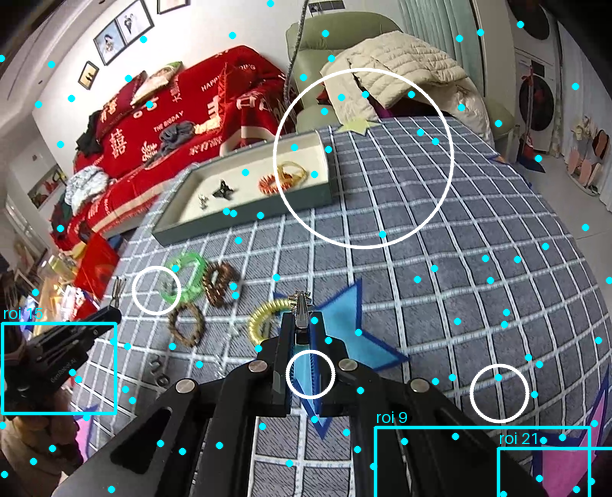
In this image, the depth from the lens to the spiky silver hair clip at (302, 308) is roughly 13.3 centimeters.
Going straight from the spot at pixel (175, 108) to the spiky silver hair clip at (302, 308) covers 190.4 centimeters.
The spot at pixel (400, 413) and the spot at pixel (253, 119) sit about 108.1 centimeters from each other.
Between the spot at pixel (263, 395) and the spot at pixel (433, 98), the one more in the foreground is the spot at pixel (263, 395).
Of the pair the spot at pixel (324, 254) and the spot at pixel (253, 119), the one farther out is the spot at pixel (253, 119).
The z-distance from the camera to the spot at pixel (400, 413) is 5.7 centimeters.
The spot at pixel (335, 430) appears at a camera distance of 13.8 centimeters.
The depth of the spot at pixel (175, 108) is 130.6 centimeters.
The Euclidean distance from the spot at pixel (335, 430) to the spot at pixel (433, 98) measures 85.8 centimeters.
